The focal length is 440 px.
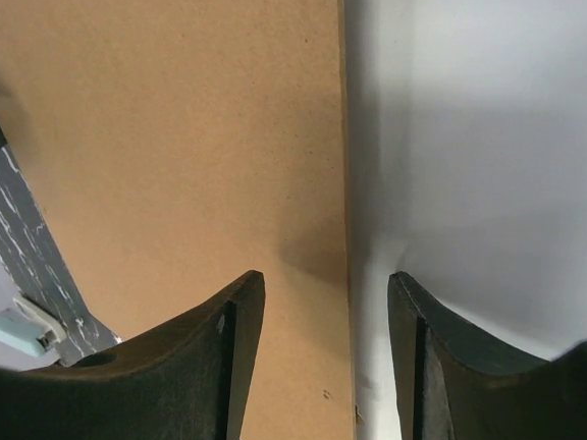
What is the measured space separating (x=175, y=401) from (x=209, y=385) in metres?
0.02

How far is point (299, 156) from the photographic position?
0.15 m

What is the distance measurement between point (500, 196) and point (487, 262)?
0.079 feet

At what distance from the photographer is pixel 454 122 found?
0.12 meters

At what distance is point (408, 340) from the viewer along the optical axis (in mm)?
101

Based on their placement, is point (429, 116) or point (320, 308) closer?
point (429, 116)

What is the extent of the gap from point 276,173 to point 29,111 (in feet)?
0.67

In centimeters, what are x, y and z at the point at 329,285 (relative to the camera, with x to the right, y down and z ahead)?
(1.4, 2.6, 17.1)

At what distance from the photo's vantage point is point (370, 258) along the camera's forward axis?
16.2 centimetres

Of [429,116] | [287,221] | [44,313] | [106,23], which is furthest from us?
[44,313]

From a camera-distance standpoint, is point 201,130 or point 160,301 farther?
point 160,301

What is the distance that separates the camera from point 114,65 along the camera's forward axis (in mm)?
198

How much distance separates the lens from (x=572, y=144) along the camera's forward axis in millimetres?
102

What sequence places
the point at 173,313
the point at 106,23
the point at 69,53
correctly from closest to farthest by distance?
1. the point at 106,23
2. the point at 69,53
3. the point at 173,313

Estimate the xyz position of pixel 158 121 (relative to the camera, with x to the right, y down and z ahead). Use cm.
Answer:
(-5.6, -4.1, 19.5)

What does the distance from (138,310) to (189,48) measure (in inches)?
8.39

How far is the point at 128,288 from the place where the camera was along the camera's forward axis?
0.31 meters

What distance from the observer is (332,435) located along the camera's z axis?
227 mm

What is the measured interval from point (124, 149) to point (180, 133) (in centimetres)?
5.1

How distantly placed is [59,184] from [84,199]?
0.03 meters

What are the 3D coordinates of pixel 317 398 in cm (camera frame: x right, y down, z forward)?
(1.2, 8.9, 21.8)

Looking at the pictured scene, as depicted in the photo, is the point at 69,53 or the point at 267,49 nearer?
the point at 267,49

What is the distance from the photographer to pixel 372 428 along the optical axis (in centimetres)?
21.3
